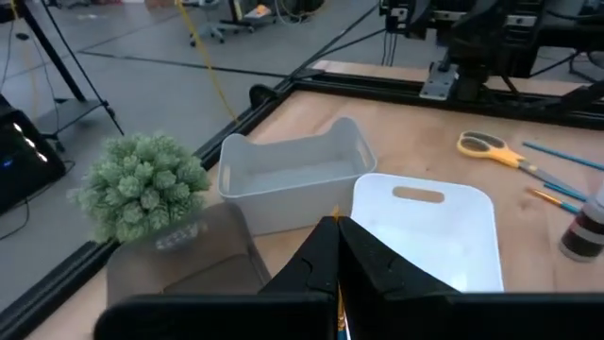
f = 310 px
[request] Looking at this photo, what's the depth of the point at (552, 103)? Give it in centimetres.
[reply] 52.0 cm
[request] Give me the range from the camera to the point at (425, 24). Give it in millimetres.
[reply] 400 mm
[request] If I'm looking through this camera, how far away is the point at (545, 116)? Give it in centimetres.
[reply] 52.2 cm
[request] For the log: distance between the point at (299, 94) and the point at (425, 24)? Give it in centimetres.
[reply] 35.2 cm
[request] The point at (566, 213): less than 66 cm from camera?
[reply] yes
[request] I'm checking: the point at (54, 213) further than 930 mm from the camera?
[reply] yes
